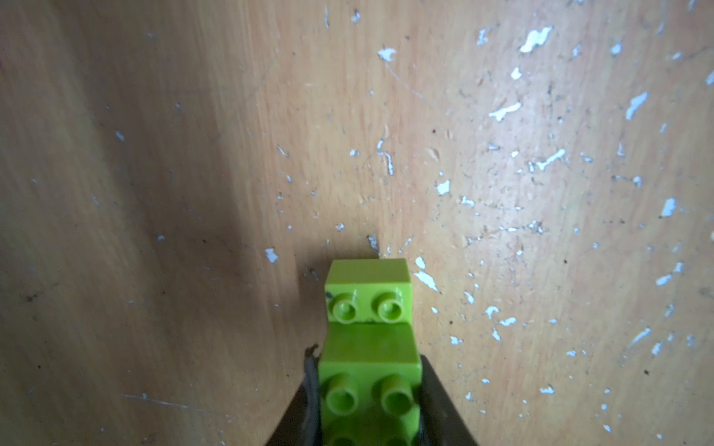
Camera-to-lime green lego brick at pixel x=368, y=287 range?

I'd say 83 mm.

What's the offset between my fingertips and the lime green studded plastic brick at pixel x=370, y=361, per axis of my own frame?

It needs 1 mm to the right, 25 mm up and 16 mm back.

How much should the claw move across and up or down to aim at the lime green lego brick at pixel x=368, y=287?

Slide 1 mm to the right and 33 mm up.

